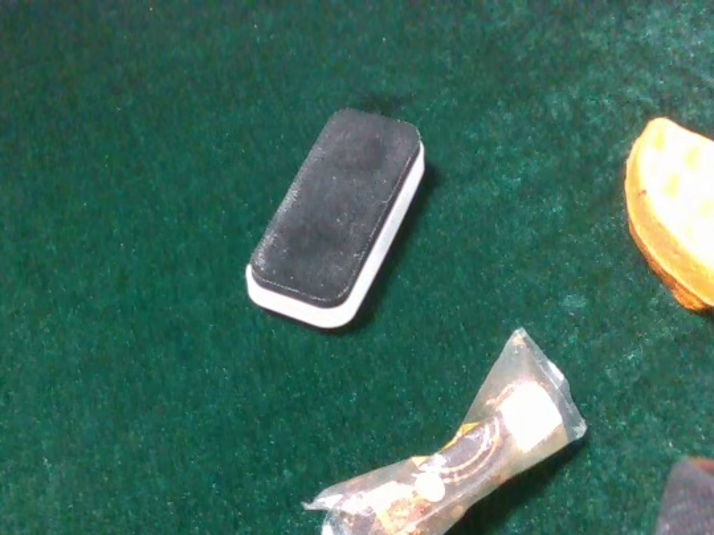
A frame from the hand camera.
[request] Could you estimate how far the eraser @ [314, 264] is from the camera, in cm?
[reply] The eraser @ [314, 264] sits about 40.4 centimetres away.
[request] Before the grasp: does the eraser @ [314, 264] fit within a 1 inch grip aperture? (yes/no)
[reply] no
